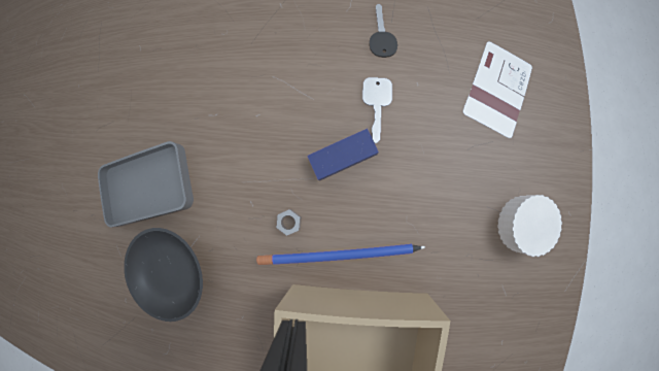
### Quick one: is the key seen at <377, 100> leftward of the tool tip? True or false?
False

### The gripper must shift which way to line up with the tray seen at <145, 184>, left or right?
left

### am i left of the cap
True or false?
True

### How far is the fingertip position from the nut? [mm] Leave out the unit.
187

### The bin seen at <367, 340> within 140mm of the fingers' ends? True or false?
False

